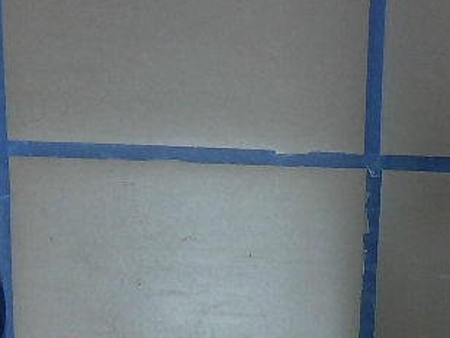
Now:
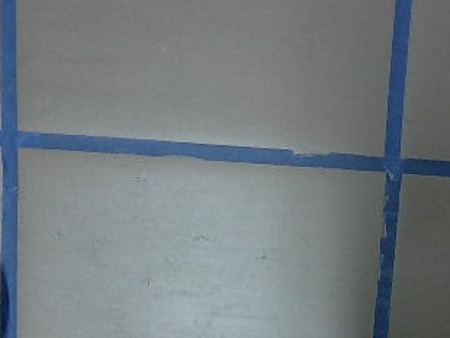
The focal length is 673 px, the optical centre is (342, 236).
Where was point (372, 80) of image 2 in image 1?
[350, 79]
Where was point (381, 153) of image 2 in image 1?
[360, 150]
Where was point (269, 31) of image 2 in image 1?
[247, 35]
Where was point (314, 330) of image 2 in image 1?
[302, 325]
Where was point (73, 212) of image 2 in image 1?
[64, 217]
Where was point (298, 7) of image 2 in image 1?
[275, 11]
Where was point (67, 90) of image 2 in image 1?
[54, 99]
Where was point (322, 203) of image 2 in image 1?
[306, 201]
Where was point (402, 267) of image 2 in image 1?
[386, 262]
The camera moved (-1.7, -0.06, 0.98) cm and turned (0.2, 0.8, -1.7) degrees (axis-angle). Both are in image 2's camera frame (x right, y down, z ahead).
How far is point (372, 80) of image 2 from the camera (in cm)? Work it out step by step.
In image 1: (350, 79)
Lens distortion: small
With the camera's turn undone = (350, 79) rotated by (-0.2, -0.8, 1.7) degrees = (345, 82)
Shift in x = 345 - 372 = -27 px
Pixels from centre = 345 - 342 = 3 px
Depth = (focal length * move right - pixels from centre * move ahead) / shift = (673 * (-1.7) - 3 * 0.98) / (-27) = (-1144.1 - 2.94) / (-27) = -1147.04 / (-27) = 42.5 cm
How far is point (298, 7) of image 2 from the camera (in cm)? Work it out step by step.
In image 1: (275, 11)
Lens distortion: small
With the camera's turn undone = (275, 11) rotated by (-0.2, -0.8, 1.7) degrees = (272, 11)
Shift in x = 272 - 298 = -26 px
Pixels from centre = 272 - 342 = -70 px
Depth = (focal length * move right - pixels from centre * move ahead) / shift = (673 * (-1.7) - (-70) * 0.98) / (-26) = (-1144.1 - (-68.6)) / (-26) = -1075.5 / (-26) = 41.4 cm
